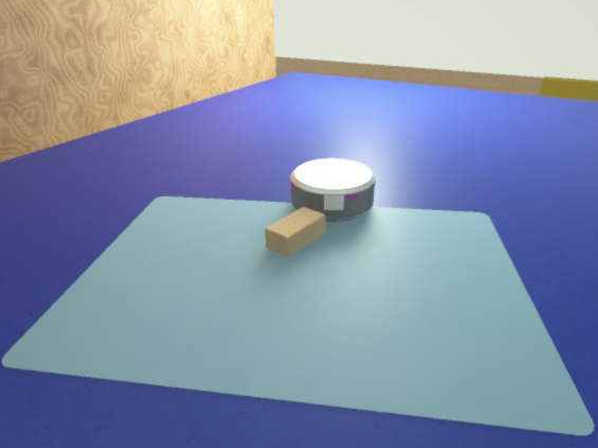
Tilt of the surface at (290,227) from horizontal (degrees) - 1 deg
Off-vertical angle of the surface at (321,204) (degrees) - 0 deg
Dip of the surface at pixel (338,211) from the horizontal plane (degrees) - 90 deg
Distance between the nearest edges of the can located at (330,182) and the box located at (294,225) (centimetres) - 1 centimetre
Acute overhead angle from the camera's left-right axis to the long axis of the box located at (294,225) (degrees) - 51 deg
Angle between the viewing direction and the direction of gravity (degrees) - 61 deg
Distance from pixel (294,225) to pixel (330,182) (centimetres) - 7 centimetres
